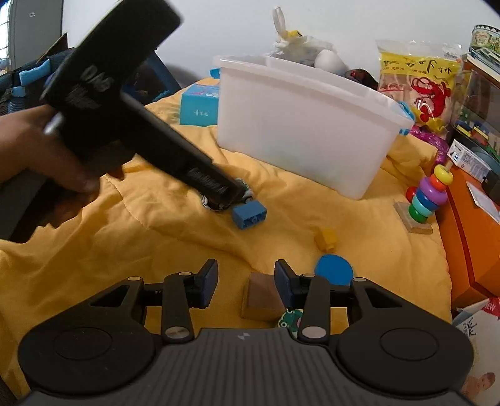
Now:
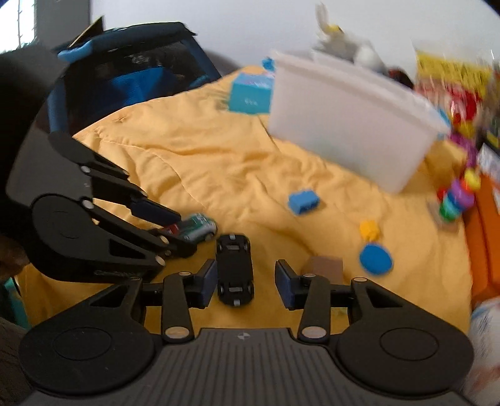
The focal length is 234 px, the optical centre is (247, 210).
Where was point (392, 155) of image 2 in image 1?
[350, 156]
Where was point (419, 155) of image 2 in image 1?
[382, 154]
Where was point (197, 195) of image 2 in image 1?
[136, 213]
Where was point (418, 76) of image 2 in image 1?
[382, 75]
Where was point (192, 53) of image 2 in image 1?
[154, 68]
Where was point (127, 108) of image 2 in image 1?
hidden
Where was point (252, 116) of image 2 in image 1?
[202, 128]
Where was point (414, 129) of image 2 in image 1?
[371, 125]
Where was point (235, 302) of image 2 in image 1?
hidden
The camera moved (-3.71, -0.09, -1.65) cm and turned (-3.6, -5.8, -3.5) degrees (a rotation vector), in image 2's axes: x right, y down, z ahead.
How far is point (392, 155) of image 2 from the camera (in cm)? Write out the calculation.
In image 1: (350, 156)
Lens distortion: too large to triangulate
Depth: about 26.8 cm
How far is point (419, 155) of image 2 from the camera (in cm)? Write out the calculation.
In image 1: (382, 154)
Lens distortion: too large to triangulate
Depth: about 24.4 cm
